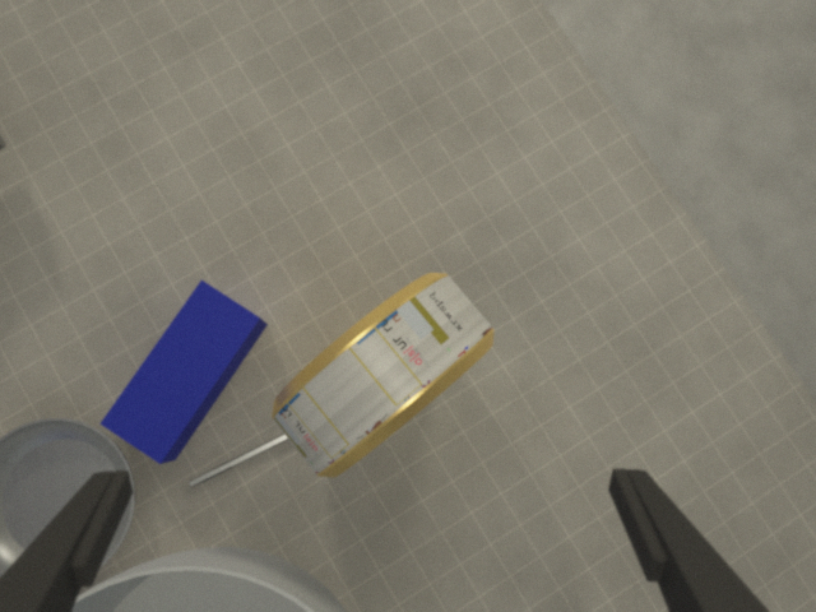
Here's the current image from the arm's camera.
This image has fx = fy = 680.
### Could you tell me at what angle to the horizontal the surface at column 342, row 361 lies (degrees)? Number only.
12

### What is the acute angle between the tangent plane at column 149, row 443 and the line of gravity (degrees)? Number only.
90

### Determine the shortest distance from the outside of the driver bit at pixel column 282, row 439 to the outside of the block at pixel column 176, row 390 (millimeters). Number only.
10

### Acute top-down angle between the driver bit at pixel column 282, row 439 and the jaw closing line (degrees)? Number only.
26

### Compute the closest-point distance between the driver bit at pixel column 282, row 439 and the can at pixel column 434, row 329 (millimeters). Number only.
17

